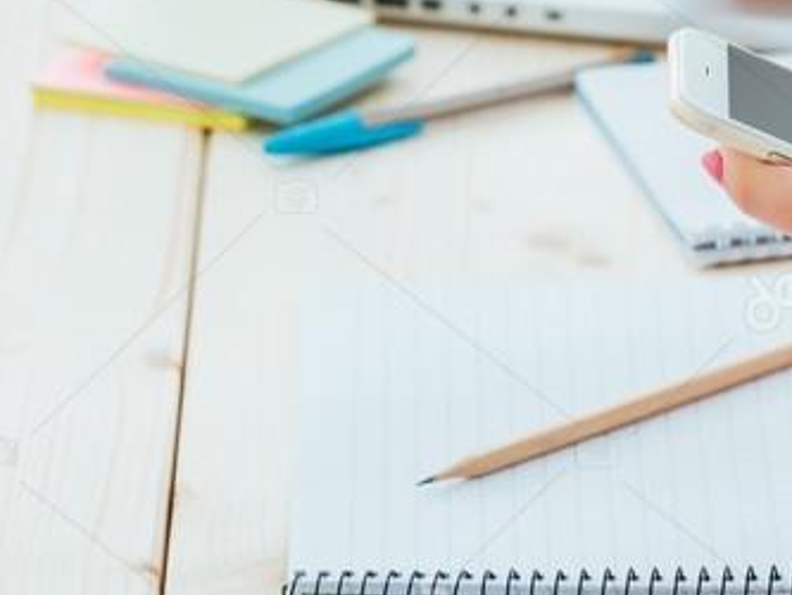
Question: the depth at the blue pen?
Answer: Depth: 138 cm.

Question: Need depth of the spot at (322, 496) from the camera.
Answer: 117 cm, roughly.

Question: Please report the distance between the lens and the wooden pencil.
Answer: Roughly 120 cm from the viewpoint.

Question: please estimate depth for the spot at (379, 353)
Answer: I'd say 123 cm.

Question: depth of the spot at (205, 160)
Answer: Around 135 cm.

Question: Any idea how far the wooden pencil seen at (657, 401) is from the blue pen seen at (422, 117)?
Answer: Close to 21 cm.

